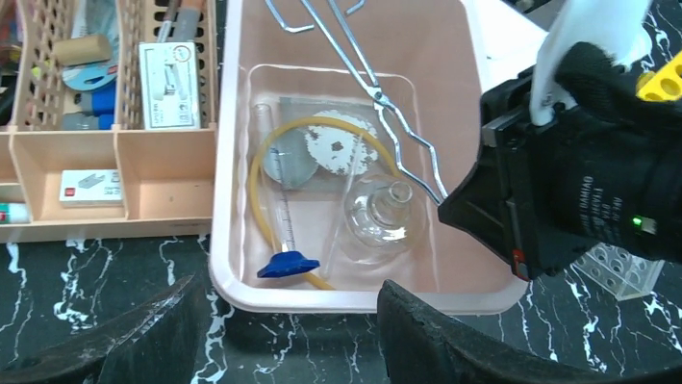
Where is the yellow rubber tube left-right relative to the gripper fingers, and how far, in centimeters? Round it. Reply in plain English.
For the fingers to line up with the yellow rubber tube, the hand should shift 4 centimetres right.

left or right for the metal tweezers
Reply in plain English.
To center on the metal tweezers, the arm must translate right.

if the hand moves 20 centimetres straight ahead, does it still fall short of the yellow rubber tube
Yes

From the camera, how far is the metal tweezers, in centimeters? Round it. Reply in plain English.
The estimated depth of the metal tweezers from the camera is 45 centimetres.

